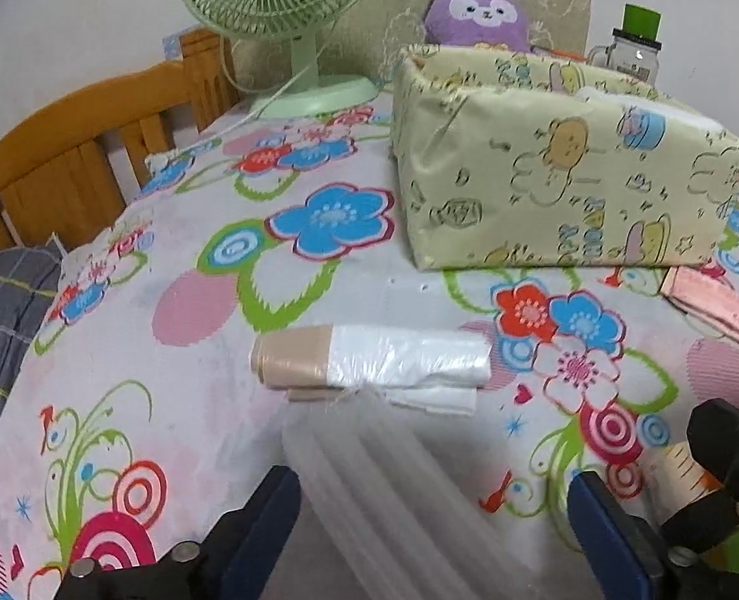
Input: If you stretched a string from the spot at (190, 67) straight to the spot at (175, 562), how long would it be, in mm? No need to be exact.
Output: My estimate is 670mm.
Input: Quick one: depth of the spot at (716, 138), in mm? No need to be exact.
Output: That's 136mm.
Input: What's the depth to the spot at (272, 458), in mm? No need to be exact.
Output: The camera is 141mm from the spot at (272, 458).
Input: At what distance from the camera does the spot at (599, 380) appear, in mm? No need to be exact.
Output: Around 150mm.
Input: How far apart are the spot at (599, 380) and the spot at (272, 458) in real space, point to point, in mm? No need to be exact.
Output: Estimated: 141mm.
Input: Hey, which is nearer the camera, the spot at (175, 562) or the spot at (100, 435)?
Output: The spot at (175, 562), by the look of it.
